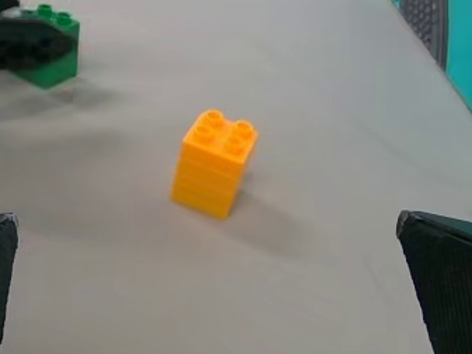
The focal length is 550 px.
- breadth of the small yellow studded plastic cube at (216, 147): 29 millimeters.
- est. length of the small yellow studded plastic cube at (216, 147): 45 millimeters.
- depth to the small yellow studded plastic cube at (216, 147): 252 millimeters.
